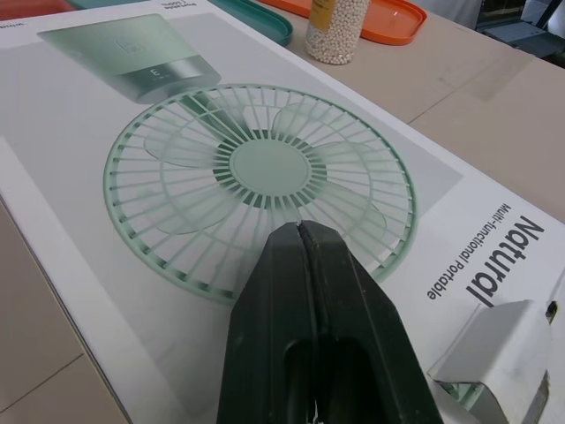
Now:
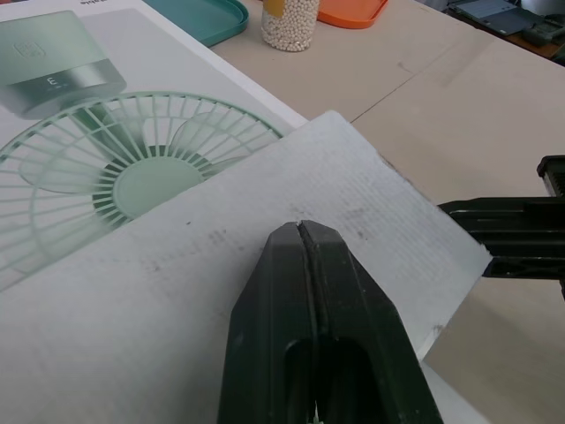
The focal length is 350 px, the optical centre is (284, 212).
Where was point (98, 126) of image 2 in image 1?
[204, 111]
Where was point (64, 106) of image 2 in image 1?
[171, 93]
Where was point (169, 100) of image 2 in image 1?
[261, 91]
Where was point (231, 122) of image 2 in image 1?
[321, 112]
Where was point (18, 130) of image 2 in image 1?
[136, 112]
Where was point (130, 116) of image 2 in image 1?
[230, 103]
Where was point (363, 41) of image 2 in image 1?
[402, 56]
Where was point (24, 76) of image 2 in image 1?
[131, 67]
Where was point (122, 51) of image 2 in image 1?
[211, 49]
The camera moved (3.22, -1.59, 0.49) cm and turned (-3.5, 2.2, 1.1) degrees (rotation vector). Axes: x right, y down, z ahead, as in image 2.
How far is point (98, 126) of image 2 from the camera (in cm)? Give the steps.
Same point in image 1: (204, 111)
Lens distortion: small
Without the rotation = (204, 111) rotated by (3.5, -2.2, -1.1) degrees = (186, 88)
Parallax in x = 186 - 98 = 88 px
Pixels from centre = 186 - 284 = -98 px
Depth = (focal length × move right - pixels from centre × move ahead) / parallax = (350 × 3.22 - (-98) × 0.49) / 88 = (1127 - (-48.02)) / 88 = 1175.02 / 88 = 13.4 cm
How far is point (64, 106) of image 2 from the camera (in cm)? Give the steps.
Same point in image 1: (171, 93)
Lens distortion: small
Without the rotation = (171, 93) rotated by (3.5, -2.2, -1.1) degrees = (151, 69)
Parallax in x = 151 - 64 = 87 px
Pixels from centre = 151 - 284 = -133 px
Depth = (focal length × move right - pixels from centre × move ahead) / parallax = (350 × 3.22 - (-133) × 0.49) / 87 = (1127 - (-65.17)) / 87 = 1192.17 / 87 = 13.7 cm
